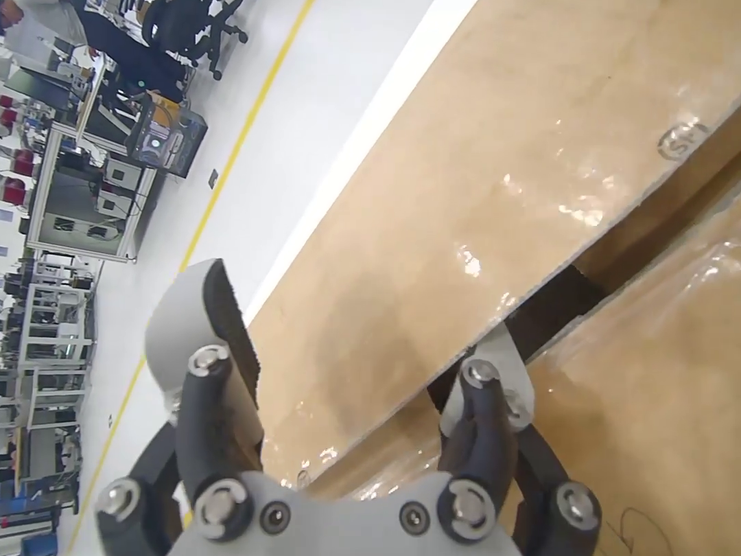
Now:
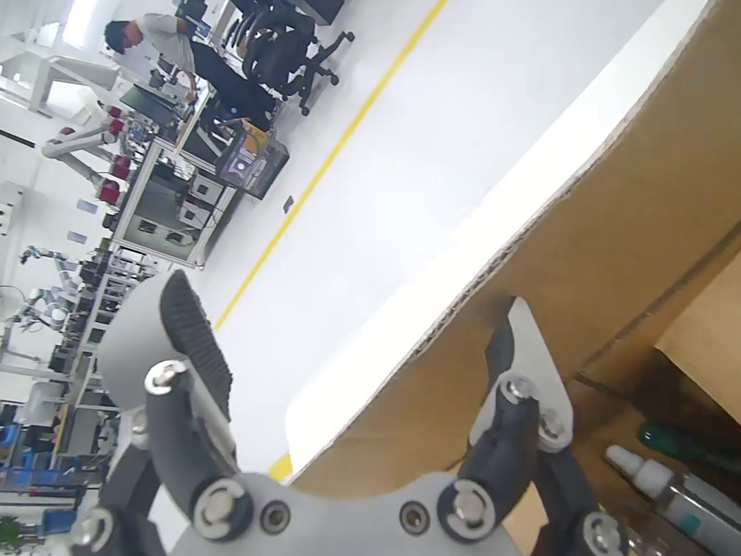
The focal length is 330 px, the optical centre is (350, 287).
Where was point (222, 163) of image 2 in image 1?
[133, 142]
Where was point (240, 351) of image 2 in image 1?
hidden
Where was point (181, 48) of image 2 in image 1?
[67, 19]
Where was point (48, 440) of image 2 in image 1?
[7, 468]
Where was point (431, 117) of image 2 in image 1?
[344, 66]
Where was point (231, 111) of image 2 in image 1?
[138, 85]
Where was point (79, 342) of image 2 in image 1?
[17, 361]
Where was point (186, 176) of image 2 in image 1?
[99, 163]
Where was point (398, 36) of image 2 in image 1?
out of view
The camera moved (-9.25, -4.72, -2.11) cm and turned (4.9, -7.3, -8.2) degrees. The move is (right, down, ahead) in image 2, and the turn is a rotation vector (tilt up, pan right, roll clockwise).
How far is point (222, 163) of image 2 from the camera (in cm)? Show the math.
Same point in image 1: (133, 142)
Lens distortion: too large to triangulate
Depth ≈ 261.4 cm
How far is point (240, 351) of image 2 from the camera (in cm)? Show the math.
Same point in image 1: hidden, so can't triangulate
Depth ≈ 226.7 cm
